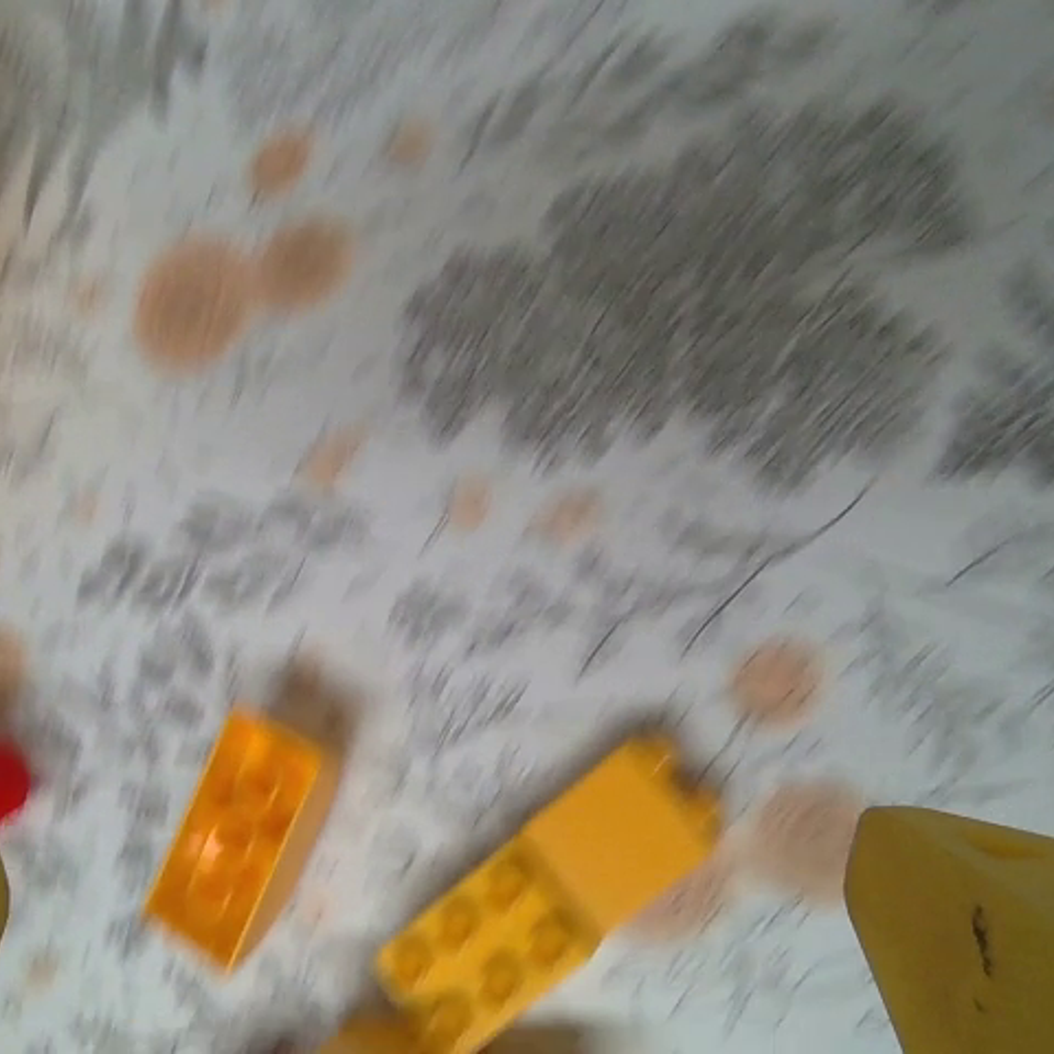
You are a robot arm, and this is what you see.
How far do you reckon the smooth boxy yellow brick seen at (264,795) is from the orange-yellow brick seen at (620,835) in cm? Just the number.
9.4

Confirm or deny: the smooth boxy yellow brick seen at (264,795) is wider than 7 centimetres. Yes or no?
No.

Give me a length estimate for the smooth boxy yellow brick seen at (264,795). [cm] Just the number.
6.4

